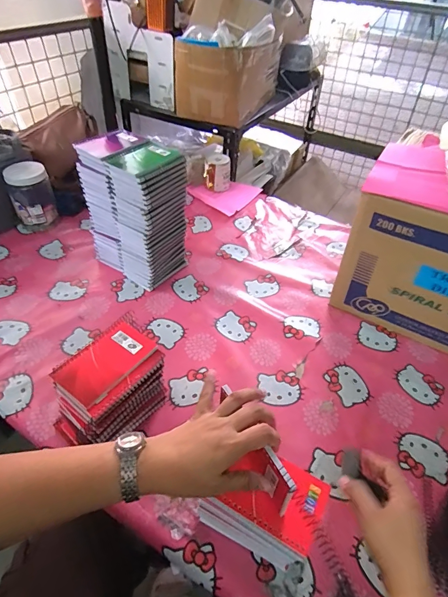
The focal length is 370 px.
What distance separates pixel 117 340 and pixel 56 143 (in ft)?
2.689

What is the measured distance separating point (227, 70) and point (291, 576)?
1.137 metres

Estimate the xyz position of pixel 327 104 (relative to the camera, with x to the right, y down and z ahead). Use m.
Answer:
(0.500, -0.935, 1.755)

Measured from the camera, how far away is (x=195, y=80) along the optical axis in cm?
109.9

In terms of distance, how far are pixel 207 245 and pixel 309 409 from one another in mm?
510

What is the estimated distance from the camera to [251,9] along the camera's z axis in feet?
3.433

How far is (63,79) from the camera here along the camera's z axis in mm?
1154

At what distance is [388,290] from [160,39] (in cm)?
99.5

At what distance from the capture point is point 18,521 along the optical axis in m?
0.339

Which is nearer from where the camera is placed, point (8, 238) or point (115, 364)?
point (115, 364)

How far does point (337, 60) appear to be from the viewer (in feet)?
5.239

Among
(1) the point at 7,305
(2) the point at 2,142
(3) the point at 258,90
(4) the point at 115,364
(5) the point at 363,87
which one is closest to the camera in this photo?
(4) the point at 115,364

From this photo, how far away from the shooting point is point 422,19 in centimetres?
136.9

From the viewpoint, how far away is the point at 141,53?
1170 millimetres

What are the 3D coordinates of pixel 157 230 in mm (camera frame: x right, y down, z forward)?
(-138, -141, 773)

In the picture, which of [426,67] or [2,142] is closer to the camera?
[2,142]

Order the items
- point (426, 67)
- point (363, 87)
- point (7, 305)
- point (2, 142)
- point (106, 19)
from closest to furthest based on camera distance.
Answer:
point (7, 305) < point (2, 142) < point (106, 19) < point (426, 67) < point (363, 87)

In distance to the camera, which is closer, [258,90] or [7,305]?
[7,305]

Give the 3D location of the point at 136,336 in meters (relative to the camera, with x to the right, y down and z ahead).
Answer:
(-0.136, 0.060, 0.579)

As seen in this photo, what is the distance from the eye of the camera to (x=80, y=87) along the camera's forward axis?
3.935 feet

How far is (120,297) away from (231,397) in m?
0.499

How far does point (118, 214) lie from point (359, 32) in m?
1.411

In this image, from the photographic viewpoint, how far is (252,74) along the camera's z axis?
114.3 cm
